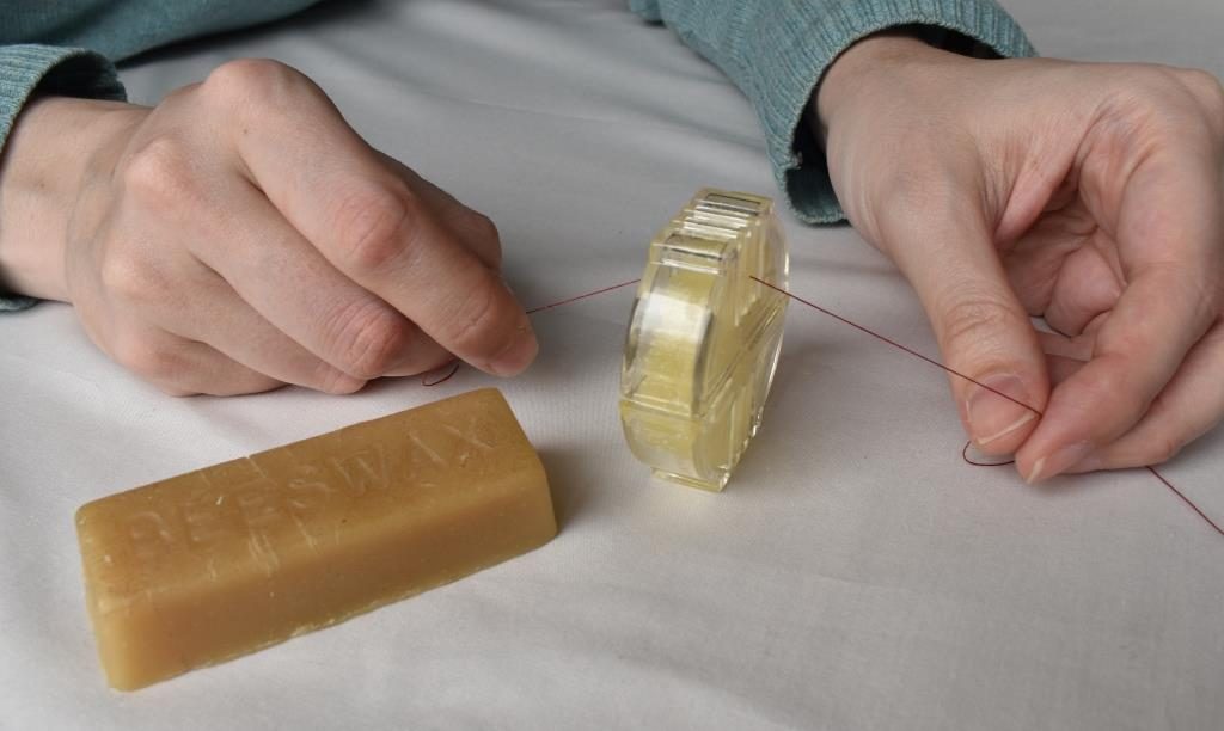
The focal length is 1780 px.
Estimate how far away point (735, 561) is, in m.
0.278
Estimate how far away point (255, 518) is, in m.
0.268
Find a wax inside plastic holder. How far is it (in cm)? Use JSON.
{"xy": [704, 337], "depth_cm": 27.0}
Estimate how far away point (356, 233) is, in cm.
27.8
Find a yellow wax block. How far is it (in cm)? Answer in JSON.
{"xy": [307, 535], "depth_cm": 26.6}
